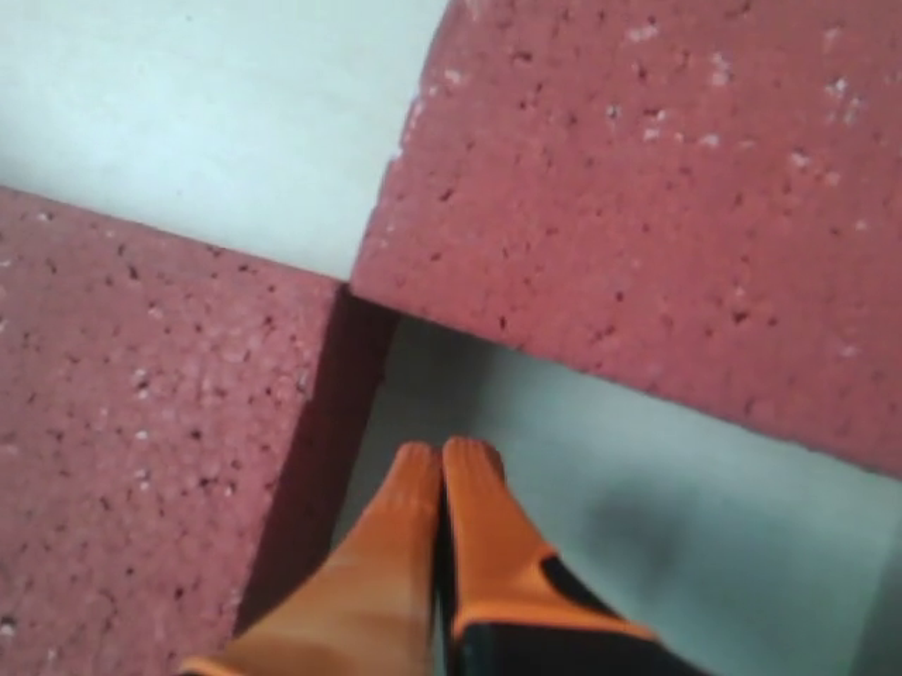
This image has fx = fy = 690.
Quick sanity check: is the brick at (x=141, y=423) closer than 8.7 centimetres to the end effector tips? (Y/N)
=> Y
